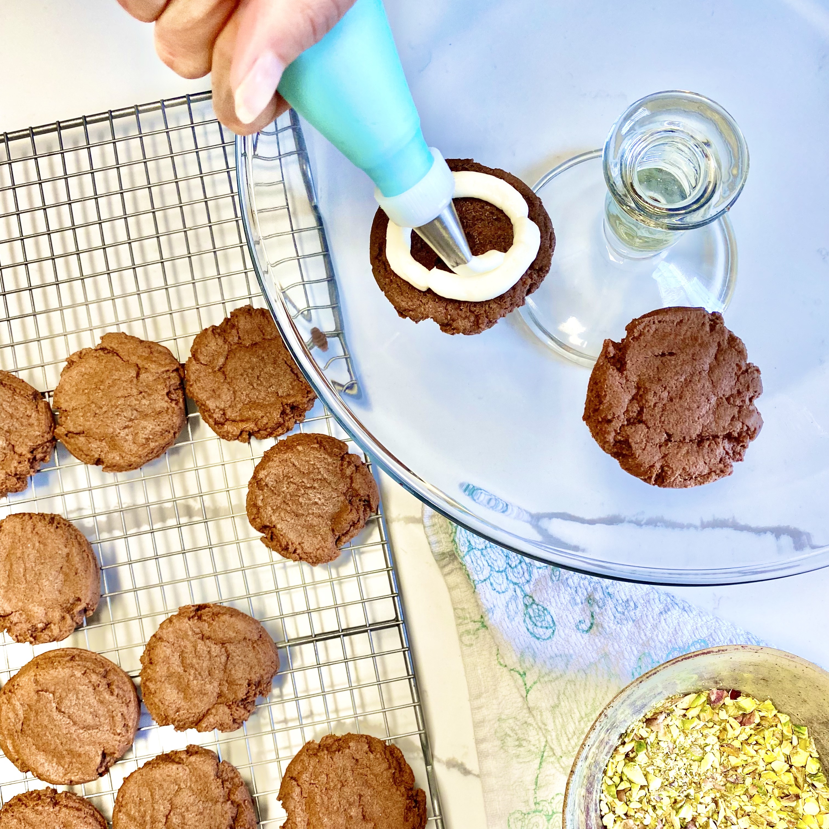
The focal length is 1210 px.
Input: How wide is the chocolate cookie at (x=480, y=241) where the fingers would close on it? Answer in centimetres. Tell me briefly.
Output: The chocolate cookie at (x=480, y=241) is roughly 6.3 cm across.
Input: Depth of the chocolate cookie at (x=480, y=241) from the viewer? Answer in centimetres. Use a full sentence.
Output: The picture puts the chocolate cookie at (x=480, y=241) at a depth of 41.8 cm.
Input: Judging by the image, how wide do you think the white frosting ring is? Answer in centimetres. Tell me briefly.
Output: The white frosting ring is approximately 4.7 cm in width.
